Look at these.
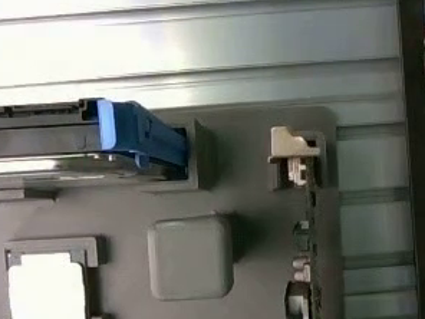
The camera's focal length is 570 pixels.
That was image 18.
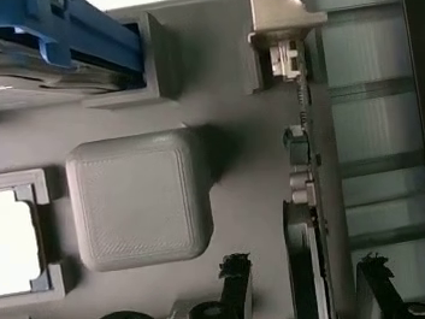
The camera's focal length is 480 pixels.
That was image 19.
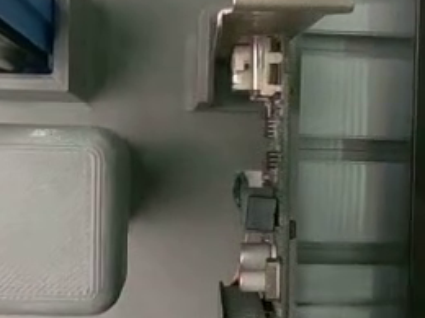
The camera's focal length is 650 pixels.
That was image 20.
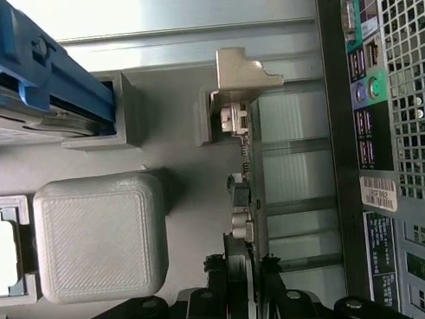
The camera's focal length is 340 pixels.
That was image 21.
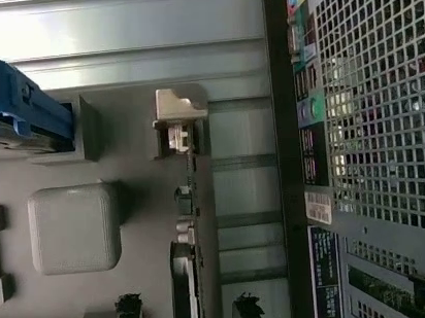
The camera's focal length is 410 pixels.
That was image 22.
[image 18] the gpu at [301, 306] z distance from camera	263 mm
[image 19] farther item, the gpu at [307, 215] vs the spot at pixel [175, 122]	the spot at pixel [175, 122]
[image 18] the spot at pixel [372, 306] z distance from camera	334 mm
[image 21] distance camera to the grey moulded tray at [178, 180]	219 mm
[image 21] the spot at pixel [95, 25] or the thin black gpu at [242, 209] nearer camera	the thin black gpu at [242, 209]
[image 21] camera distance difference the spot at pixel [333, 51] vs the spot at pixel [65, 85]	99 mm
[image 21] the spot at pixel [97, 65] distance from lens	222 mm
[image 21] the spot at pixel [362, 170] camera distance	208 mm
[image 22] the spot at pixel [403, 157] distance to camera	172 mm
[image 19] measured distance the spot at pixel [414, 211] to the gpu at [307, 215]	103 mm
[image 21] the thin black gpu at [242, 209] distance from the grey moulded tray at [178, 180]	76 mm
